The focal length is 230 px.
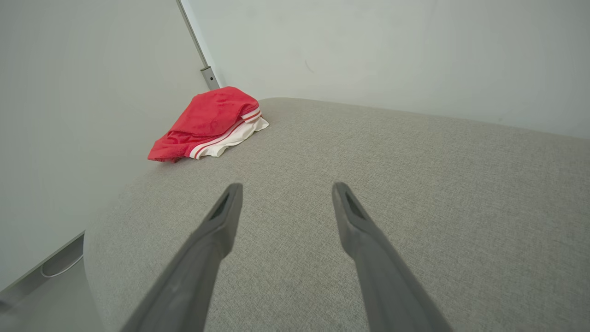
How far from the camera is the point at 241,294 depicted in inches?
7.30

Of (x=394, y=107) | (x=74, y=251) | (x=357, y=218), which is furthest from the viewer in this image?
(x=74, y=251)

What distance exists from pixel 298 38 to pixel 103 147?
717 mm

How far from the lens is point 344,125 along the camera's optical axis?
1.121ft

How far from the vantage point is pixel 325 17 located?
0.502 meters

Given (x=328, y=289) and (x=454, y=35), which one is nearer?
(x=328, y=289)

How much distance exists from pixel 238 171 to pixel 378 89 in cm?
38.2

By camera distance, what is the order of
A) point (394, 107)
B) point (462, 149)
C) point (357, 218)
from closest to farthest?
point (357, 218) < point (462, 149) < point (394, 107)

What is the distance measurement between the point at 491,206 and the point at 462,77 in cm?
31.7

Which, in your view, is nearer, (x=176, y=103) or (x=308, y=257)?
(x=308, y=257)

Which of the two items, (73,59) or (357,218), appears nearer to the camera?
(357,218)

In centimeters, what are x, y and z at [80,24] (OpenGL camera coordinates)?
(-60.8, 40.0, -61.0)

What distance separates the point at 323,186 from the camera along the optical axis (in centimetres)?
24.4

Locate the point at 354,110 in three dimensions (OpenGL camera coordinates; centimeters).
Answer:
(10.7, 9.3, -39.2)

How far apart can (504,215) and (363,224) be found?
0.172 m

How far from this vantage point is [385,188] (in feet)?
0.726

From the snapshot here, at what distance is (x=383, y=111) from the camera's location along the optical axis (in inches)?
14.66

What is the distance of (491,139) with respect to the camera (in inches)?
9.91

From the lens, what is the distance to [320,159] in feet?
0.927

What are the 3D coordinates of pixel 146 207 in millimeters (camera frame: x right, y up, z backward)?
(-210, -62, -320)

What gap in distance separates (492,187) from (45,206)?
1.065 metres

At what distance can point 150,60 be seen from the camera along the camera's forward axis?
75.8 cm

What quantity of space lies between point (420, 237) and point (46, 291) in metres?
1.103
